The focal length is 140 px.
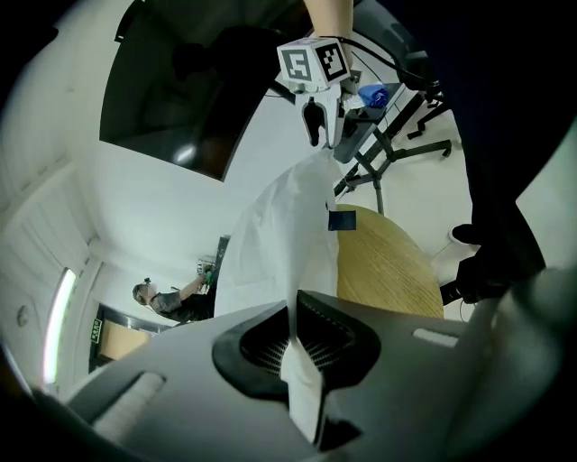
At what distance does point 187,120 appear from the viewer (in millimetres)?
359

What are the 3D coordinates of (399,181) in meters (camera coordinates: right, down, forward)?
(0.767, -0.314, 0.791)

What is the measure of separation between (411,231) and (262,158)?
1.105 meters

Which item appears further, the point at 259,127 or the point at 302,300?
the point at 259,127

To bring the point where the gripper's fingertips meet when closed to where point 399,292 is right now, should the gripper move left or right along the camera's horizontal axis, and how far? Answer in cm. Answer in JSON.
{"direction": "right", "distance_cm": 16.2}

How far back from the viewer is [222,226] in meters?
1.293

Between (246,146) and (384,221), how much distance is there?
94.8 centimetres

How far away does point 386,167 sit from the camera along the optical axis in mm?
841

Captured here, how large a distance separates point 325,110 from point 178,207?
4.527 ft

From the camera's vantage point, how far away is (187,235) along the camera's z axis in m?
1.284

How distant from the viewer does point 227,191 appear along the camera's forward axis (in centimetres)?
105.2

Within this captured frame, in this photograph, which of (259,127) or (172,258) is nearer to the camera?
(259,127)

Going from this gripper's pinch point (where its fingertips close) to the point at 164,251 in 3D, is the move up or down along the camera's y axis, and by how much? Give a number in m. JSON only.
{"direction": "down", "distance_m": 0.276}

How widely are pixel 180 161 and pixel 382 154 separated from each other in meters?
1.369

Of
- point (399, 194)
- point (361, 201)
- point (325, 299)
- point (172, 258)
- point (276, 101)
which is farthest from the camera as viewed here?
point (172, 258)

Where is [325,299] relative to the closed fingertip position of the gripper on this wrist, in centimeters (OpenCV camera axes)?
(1.6, -0.2, -2.2)

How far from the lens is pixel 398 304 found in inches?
6.43

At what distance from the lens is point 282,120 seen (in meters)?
0.760

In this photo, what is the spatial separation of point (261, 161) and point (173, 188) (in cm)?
77.6

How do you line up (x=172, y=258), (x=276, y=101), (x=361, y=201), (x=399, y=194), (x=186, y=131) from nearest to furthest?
(x=186, y=131) → (x=276, y=101) → (x=399, y=194) → (x=361, y=201) → (x=172, y=258)

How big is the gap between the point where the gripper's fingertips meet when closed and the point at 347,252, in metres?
0.196

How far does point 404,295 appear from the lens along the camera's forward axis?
0.529ft

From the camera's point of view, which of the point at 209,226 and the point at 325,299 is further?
the point at 209,226

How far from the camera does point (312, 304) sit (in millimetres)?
84

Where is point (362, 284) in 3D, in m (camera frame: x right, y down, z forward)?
(0.131, 0.108, 0.223)

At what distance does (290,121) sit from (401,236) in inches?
36.82

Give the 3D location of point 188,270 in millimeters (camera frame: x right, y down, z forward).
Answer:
(-1575, 680, 1764)
